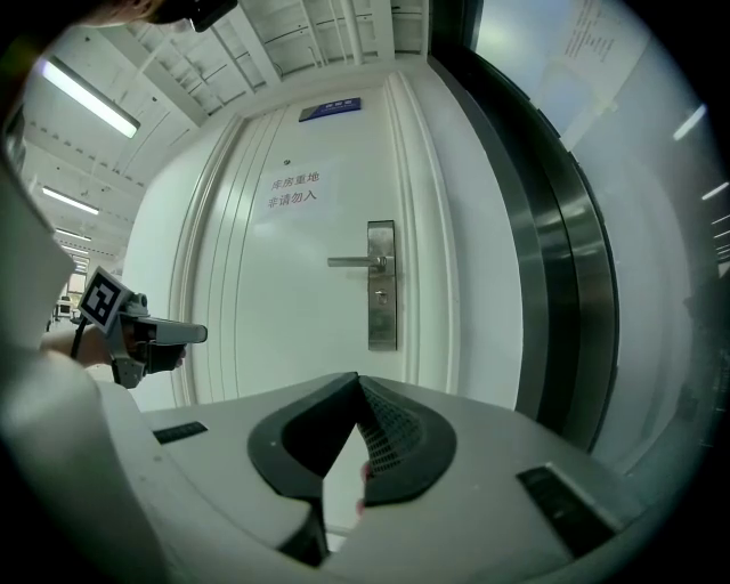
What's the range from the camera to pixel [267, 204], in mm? 526 mm
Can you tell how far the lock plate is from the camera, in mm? 428 mm
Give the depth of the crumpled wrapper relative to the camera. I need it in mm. Not visible
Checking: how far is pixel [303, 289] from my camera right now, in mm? 463 mm
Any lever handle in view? Yes
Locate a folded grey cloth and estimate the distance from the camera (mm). Folded grey cloth not found
